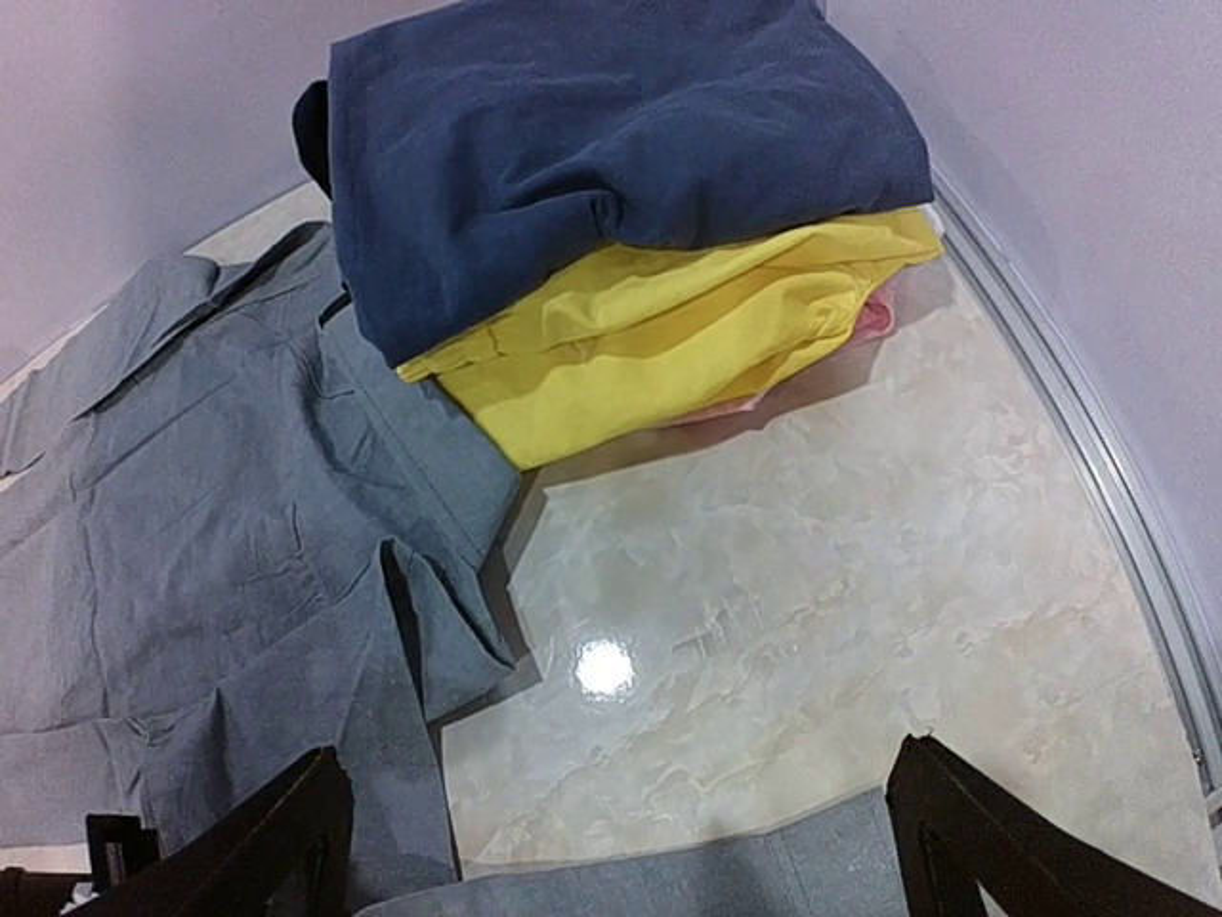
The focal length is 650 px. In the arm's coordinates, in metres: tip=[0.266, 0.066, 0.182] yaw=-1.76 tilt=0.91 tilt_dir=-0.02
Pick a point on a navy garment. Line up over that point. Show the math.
Navy garment: pixel (611, 134)
Spot straight below the gripper: (711, 765)
Error right in the image: about -0.012 m
Error up in the image: about 0.245 m
Image right, in the arm's axes = (cos(yaw), sin(yaw)) = (cos(-1.76), sin(-1.76)) = (-0.188, -0.982)
Image up, in the arm's axes = (-sin(yaw), cos(yaw)) = (0.982, -0.188)
Move = error right * image right + error up * image up = -0.012 * (-0.188, -0.982) + 0.245 * (0.982, -0.188) = (0.243, -0.034) m
Target = tip + move = (0.266, 0.066) + (0.243, -0.034) = (0.509, 0.032) m
Length of the move = sqrt(0.243^2 + (-0.034)^2) = 0.245 m
Lined up already (within 0.02 m)? 0.245 >= 0.02, so no
